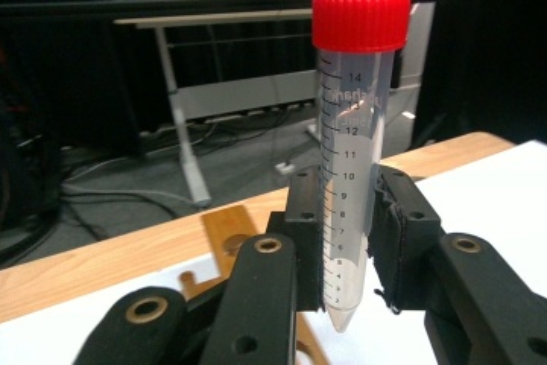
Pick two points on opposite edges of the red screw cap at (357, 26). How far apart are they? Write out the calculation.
True size ≈ 1.9 cm
Edges: (313, 26), (406, 26)
Size in pixels = 406 − 313 = 93 px
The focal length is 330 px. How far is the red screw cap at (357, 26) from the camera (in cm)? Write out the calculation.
Depth = focal length × true size / size in pixels = 330 × 1.9 / 93 = 6.7 cm
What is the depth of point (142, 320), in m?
0.06
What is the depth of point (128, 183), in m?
1.55
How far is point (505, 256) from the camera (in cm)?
33.7
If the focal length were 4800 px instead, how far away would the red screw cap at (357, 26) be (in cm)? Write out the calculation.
Depth = focal length × true size / size in pixels = 4800 × 1.9 / 93 = 98.1 cm
